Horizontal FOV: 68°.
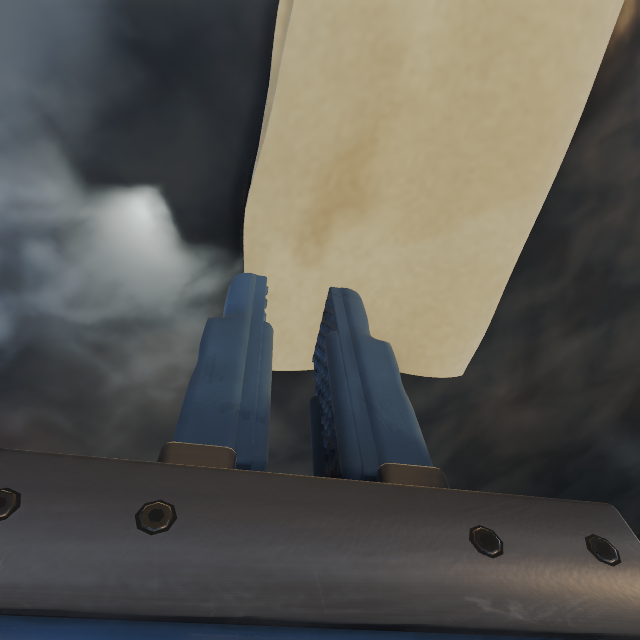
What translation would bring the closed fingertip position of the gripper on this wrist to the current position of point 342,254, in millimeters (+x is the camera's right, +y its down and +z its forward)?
(19, -26, 39)

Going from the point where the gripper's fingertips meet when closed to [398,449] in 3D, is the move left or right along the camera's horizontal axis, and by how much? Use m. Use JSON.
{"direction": "right", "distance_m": 0.024}

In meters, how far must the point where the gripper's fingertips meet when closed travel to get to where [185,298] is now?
0.060

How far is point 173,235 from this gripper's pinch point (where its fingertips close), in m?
0.060

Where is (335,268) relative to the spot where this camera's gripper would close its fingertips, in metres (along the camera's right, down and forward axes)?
(0.016, -0.021, 0.041)

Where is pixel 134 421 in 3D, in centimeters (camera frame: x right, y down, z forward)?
(-8.6, 4.7, 21.7)

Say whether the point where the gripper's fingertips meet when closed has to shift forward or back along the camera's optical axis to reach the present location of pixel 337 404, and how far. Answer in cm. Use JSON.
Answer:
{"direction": "back", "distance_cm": 5.3}

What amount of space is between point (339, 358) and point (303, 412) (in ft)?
0.446

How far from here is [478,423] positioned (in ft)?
0.948

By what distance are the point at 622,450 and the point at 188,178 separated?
0.365m

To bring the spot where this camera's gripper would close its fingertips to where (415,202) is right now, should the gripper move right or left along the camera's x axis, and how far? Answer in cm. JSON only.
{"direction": "right", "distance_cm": 4.7}

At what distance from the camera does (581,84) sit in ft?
0.559

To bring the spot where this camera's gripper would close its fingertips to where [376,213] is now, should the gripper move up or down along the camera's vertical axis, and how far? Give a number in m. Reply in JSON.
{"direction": "up", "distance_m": 0.041}

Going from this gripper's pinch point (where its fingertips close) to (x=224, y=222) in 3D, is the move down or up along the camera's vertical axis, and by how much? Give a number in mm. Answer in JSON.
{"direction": "up", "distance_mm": 37}

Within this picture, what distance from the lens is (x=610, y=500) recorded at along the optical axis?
395mm

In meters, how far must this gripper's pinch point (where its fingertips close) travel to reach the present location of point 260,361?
0.048

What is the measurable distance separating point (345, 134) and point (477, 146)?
0.164ft

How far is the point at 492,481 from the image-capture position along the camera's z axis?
329 mm

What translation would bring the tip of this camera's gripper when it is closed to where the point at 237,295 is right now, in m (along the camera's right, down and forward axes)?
(-0.013, -0.006, -0.024)

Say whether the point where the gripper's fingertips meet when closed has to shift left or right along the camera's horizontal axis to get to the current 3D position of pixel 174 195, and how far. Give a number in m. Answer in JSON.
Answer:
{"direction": "left", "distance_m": 0.043}
